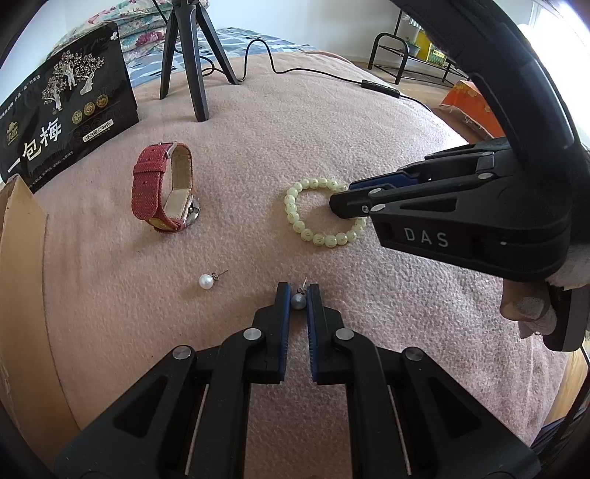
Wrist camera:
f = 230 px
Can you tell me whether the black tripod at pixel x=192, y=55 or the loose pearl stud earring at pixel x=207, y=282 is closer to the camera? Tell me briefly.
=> The loose pearl stud earring, I think.
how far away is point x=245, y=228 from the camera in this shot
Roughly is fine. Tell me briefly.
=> 144 millimetres, roughly.
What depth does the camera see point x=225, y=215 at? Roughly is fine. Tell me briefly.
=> Roughly 148 millimetres from the viewpoint.
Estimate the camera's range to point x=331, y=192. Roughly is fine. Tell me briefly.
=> Looks like 168 millimetres.
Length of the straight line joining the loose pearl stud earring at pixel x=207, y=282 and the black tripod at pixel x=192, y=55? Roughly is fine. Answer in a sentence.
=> It's about 246 millimetres.
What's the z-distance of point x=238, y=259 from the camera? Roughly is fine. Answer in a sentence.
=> The camera is 132 millimetres from point x=238, y=259.
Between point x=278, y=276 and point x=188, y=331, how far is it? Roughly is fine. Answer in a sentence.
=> My estimate is 61 millimetres.
